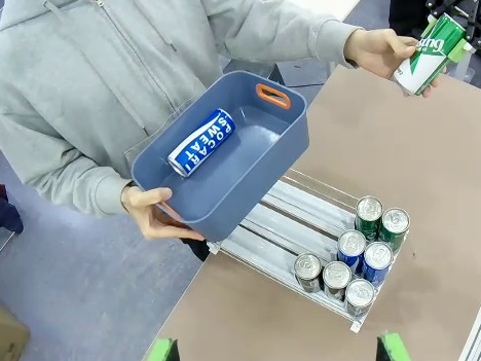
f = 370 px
Q1. Suppose the blue can at [193, 150] is dragged straight away from the slim green aluminium can at [417, 71]. Which way does it move in the camera's view, right or left?
1. left
2. right
A1. 1

Q2. If you read the image row by row starting at the bottom edge, which of the slim green aluminium can at [417, 71] or the blue can at [193, 150] comes up first?
1. the blue can
2. the slim green aluminium can
A2. 1

Q3. With pixel columns counted from the left edge, is the centre column minus the slim green aluminium can at [417, 71]'s column negative or positive?
1. negative
2. positive
A3. 1

